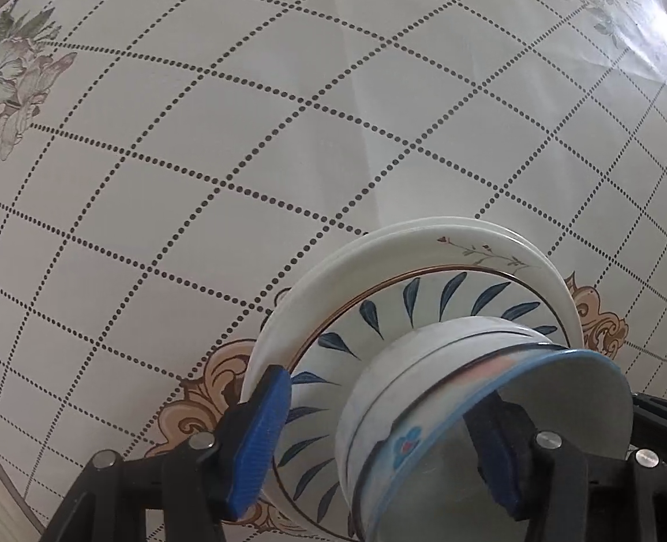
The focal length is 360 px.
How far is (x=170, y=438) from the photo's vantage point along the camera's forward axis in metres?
0.197

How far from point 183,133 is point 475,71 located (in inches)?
7.07

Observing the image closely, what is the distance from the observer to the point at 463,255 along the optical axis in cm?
15.7

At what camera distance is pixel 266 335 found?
15.1 cm

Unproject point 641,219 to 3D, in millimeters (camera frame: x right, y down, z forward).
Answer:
(266, -48, 219)

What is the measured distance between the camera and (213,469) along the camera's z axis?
7.4 centimetres

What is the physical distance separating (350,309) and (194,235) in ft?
0.317

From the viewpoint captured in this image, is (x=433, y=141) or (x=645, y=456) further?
(x=433, y=141)

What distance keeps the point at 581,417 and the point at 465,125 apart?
0.172 meters

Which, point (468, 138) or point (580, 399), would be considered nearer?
point (580, 399)

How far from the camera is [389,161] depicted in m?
0.189

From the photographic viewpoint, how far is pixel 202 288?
188mm

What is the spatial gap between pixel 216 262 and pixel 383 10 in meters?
0.181

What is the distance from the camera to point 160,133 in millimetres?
172

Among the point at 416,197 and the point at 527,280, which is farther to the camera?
the point at 416,197

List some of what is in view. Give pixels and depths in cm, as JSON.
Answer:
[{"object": "round table", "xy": [313, 115], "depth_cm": 18.1}]

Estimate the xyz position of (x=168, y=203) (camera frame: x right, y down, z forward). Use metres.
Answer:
(-0.092, -0.037, 0.178)

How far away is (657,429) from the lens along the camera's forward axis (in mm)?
106
